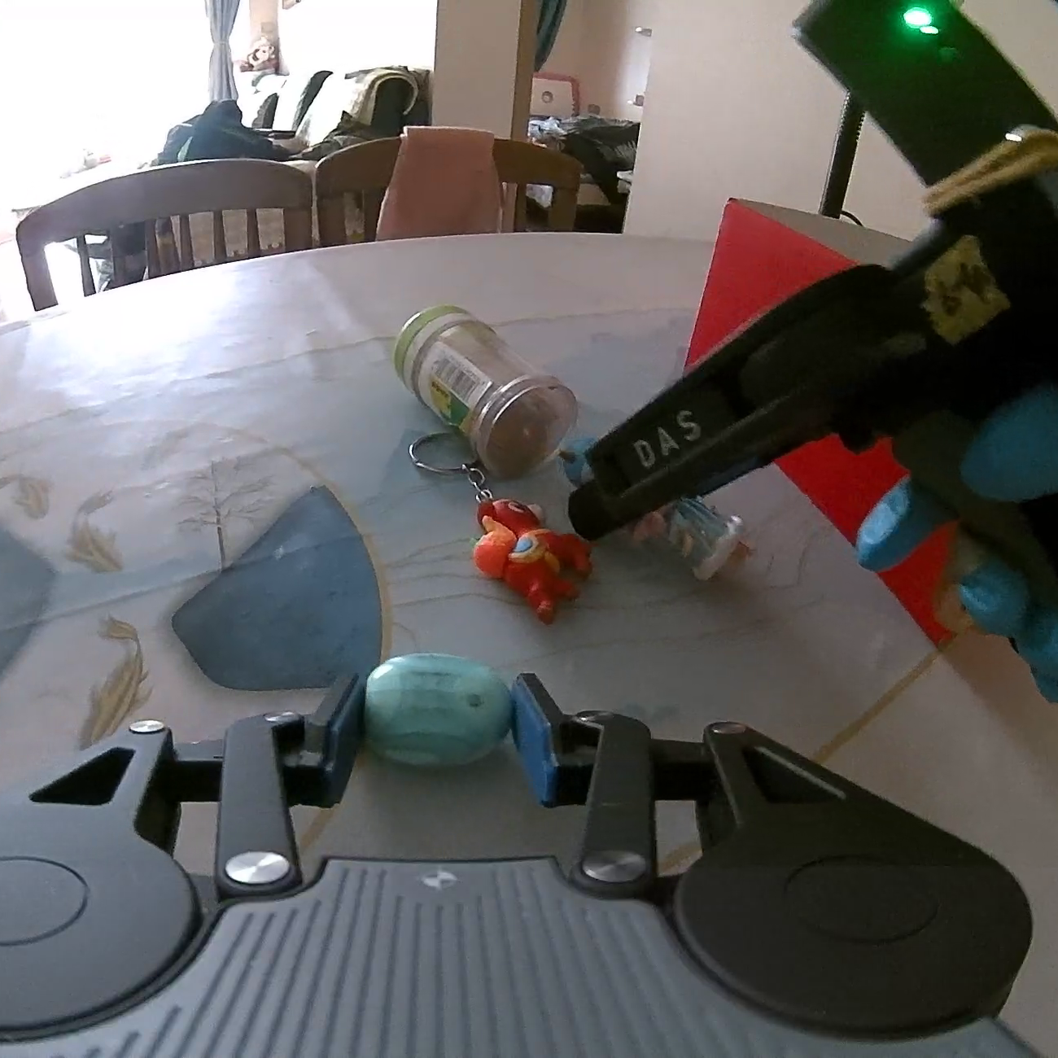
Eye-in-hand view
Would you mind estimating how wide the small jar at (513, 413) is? 3.9 centimetres
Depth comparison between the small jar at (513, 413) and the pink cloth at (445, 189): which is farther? the pink cloth
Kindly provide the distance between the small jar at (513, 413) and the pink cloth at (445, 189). 78.5 centimetres
